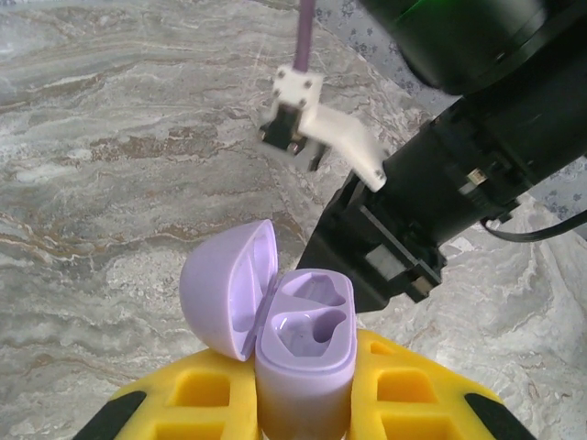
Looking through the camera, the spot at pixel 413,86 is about 62.8 centimeters away.
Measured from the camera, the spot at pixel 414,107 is 58.2 centimeters away.
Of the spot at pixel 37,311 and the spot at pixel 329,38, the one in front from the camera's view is the spot at pixel 37,311.
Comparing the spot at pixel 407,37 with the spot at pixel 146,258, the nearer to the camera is the spot at pixel 407,37.
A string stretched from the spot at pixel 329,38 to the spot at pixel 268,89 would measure 23.0 centimeters.
